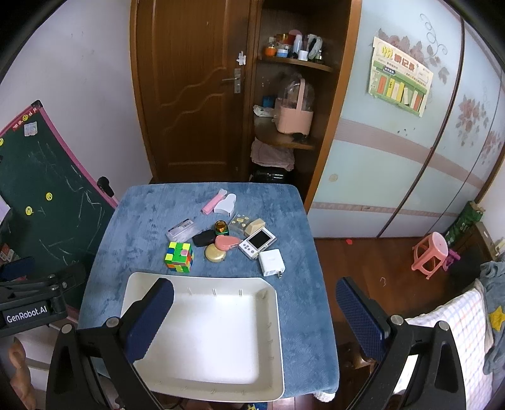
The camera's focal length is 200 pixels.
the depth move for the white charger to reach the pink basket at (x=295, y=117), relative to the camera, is farther
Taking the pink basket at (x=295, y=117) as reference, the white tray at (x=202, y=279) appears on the left side in the photo.
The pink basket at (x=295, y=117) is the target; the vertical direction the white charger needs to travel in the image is up.
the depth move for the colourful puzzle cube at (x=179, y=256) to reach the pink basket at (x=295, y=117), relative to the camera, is farther
